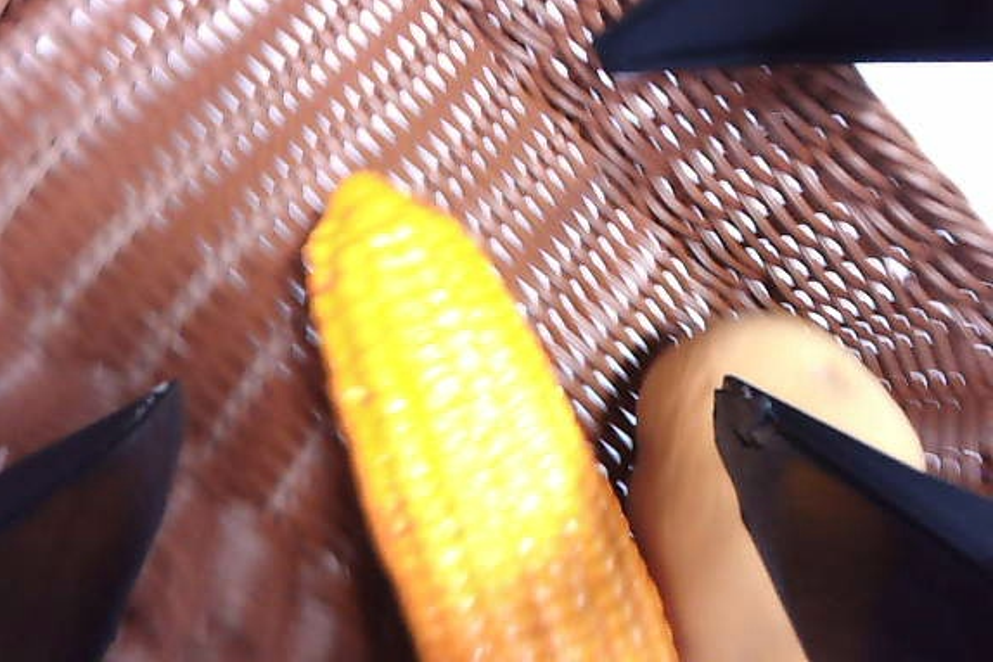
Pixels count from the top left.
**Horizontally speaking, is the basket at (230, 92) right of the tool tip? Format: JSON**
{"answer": false}

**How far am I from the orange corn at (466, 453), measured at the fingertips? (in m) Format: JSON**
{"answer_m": 0.024}

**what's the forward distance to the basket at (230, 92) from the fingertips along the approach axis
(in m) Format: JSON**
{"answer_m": 0.083}

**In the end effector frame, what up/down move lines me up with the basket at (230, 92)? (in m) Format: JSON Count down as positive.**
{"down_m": -0.039}

